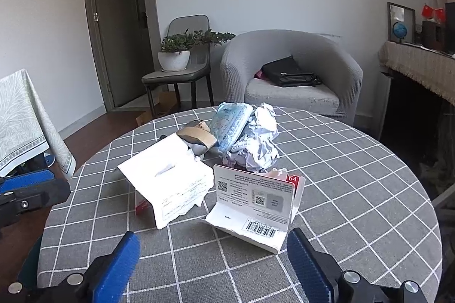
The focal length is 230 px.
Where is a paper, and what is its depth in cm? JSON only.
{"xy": [166, 173], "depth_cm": 21.1}
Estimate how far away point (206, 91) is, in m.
1.80
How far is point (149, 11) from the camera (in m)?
2.34
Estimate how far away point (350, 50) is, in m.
1.23
